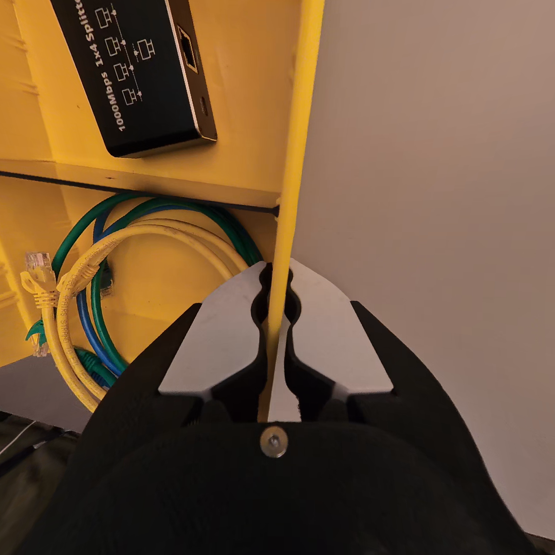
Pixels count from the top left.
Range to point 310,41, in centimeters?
6.7 cm
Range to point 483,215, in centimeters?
15.0 cm
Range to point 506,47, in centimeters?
11.9 cm
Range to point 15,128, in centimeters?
15.7 cm
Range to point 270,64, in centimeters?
13.7 cm
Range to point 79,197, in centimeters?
19.0 cm
